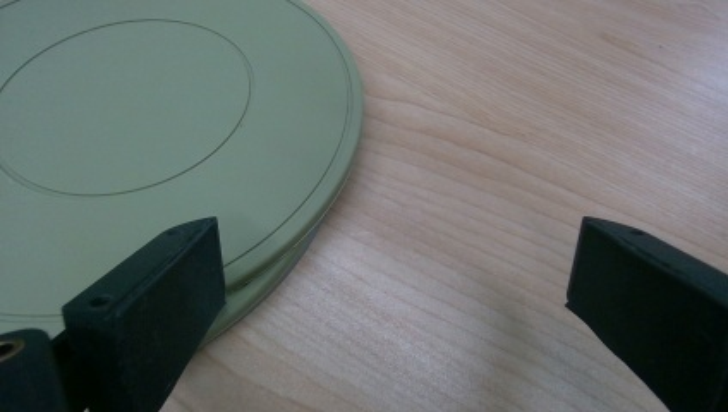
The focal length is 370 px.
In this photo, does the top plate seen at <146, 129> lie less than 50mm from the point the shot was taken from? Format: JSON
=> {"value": false}
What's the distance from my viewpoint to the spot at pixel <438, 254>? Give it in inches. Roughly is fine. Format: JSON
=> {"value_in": 5}
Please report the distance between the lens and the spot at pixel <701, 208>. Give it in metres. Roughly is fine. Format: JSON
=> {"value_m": 0.14}
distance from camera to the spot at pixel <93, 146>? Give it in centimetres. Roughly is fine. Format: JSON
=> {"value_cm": 10}
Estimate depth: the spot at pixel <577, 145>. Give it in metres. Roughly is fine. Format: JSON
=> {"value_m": 0.15}
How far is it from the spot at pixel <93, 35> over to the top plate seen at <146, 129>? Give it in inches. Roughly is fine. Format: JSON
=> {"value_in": 3}
